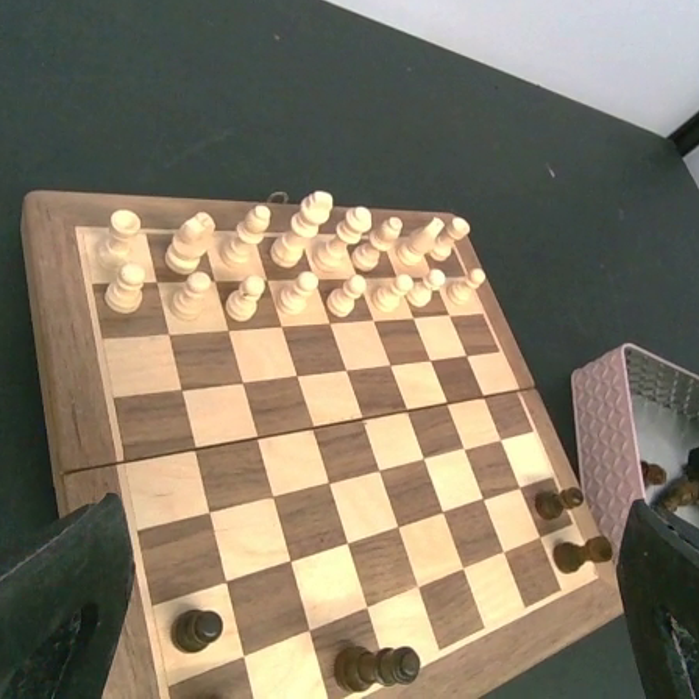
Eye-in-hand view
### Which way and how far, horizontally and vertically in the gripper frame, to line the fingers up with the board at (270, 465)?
left 5.2 cm / down 11.2 cm

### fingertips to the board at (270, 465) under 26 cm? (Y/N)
Y

